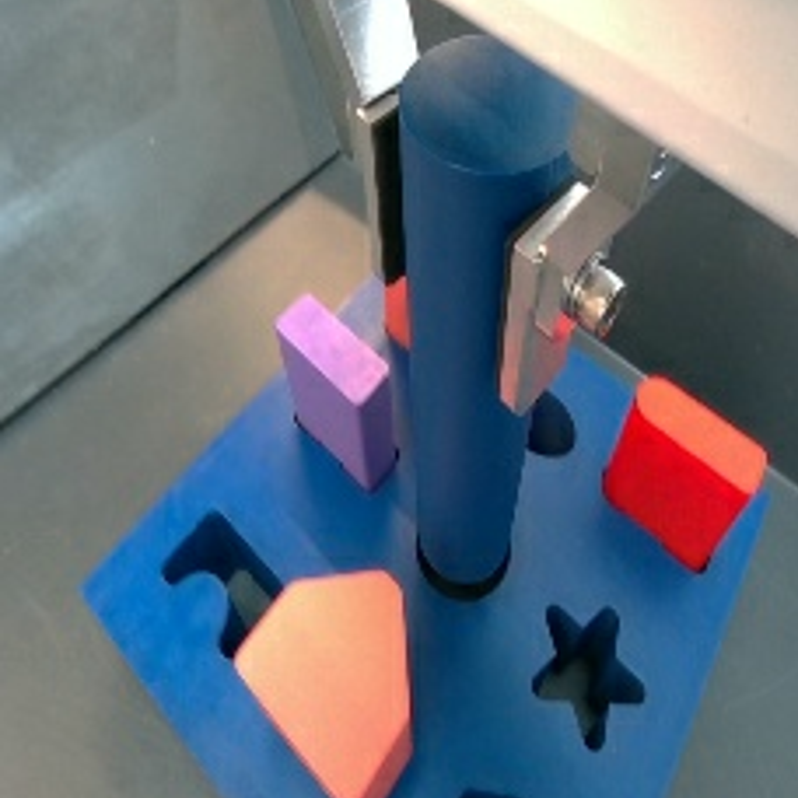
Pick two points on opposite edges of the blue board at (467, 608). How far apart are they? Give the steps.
Real size ≈ 27.5 cm
Endpoints: (92, 608), (729, 608)
Size in the image = 729 - 92 = 637 px
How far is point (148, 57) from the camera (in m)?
0.378
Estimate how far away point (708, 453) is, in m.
0.213
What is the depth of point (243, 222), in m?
0.410
